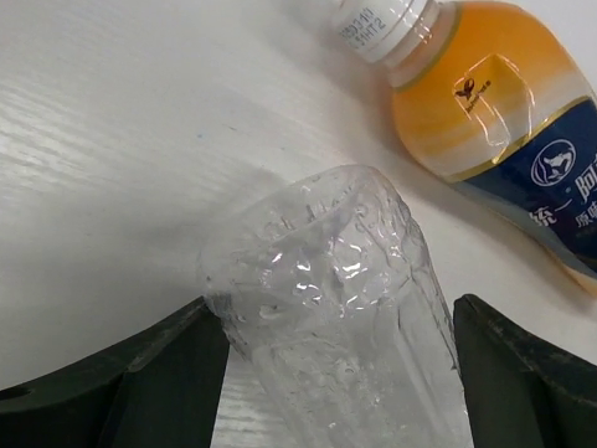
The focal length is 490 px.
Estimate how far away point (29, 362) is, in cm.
13.6
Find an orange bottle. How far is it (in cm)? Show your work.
Location: (499, 114)
Opposite edges: (477, 197), (588, 86)
Size in the image = sqrt((588 - 477)^2 + (197 - 86)^2) = 157 px
Physical size: about 5.2 cm
Distance = focal length * physical size / size in the image = 490 * 5.2 / 157 = 16.2 cm
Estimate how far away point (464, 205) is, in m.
0.22
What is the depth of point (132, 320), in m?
0.15
